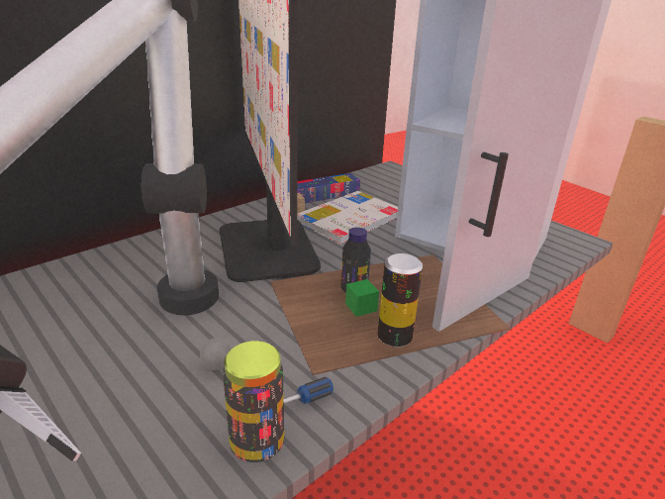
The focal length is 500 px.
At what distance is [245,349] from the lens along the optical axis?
537 millimetres

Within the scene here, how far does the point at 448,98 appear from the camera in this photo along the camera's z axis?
105.4 cm

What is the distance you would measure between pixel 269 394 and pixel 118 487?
0.191 meters

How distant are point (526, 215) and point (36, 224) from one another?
0.859m

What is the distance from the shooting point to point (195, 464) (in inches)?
22.05

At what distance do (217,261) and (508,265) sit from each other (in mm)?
520

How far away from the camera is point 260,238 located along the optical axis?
1001 mm

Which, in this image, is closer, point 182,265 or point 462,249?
point 462,249

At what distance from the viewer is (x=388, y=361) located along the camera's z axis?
0.716 meters

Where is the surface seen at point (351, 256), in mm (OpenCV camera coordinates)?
(32, 12, 822)

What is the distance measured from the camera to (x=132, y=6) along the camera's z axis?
0.607m

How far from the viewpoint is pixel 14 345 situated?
72.3 centimetres

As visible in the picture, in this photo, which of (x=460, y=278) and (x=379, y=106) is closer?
(x=460, y=278)

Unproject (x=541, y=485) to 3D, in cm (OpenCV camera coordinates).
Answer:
(67.3, 75.9, 160.1)

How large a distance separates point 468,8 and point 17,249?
95.4cm

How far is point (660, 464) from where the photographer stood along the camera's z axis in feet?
5.520

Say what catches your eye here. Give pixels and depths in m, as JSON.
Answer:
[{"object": "cube", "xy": [362, 297], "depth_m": 0.788}, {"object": "screwdriver", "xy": [312, 391], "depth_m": 0.633}, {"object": "monitor", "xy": [270, 147], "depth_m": 0.779}, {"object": "bottle", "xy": [355, 257], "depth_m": 0.821}]
